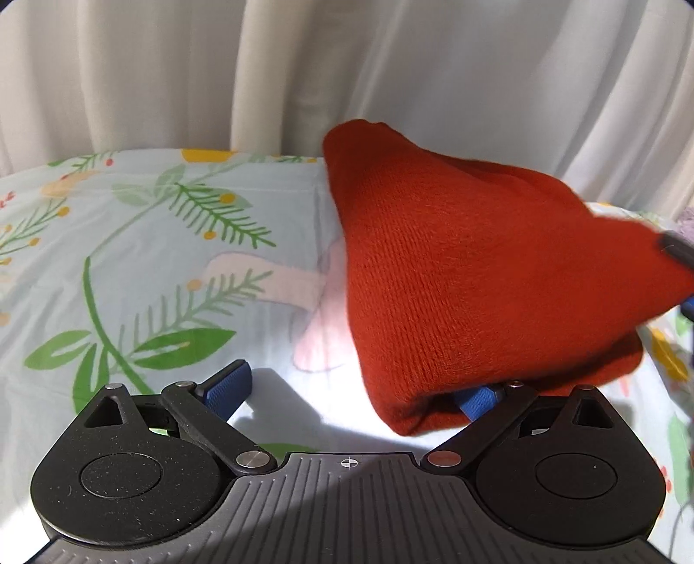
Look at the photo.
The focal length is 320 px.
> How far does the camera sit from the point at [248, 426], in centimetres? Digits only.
14.0
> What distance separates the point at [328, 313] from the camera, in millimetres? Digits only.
195
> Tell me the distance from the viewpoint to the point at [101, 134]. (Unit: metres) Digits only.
0.268
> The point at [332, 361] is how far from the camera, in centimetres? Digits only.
17.3
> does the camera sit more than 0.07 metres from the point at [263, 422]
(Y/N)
Y.
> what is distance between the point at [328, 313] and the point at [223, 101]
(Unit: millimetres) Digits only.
269
